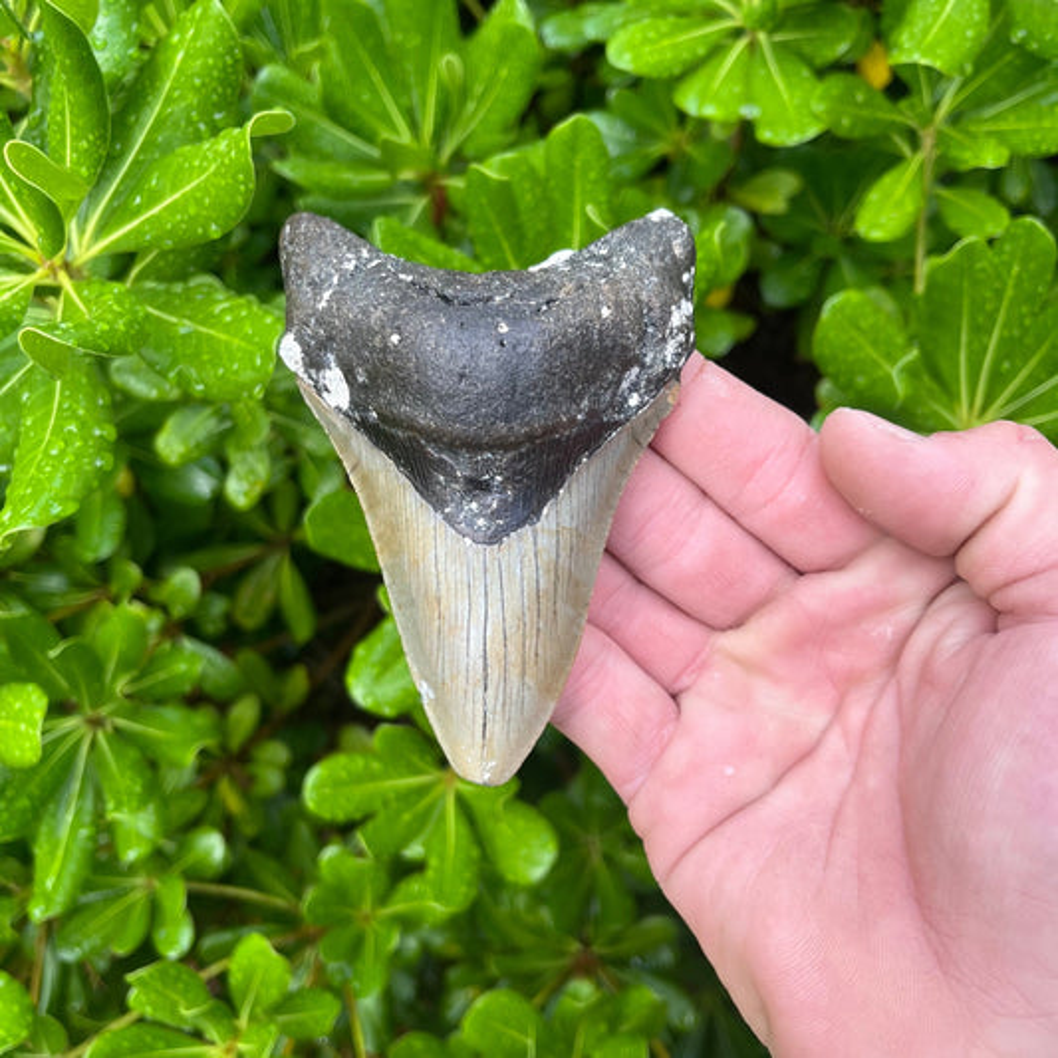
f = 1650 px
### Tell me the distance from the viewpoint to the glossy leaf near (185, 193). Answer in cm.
40.3 centimetres

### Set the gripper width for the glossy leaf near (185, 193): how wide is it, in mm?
23 millimetres

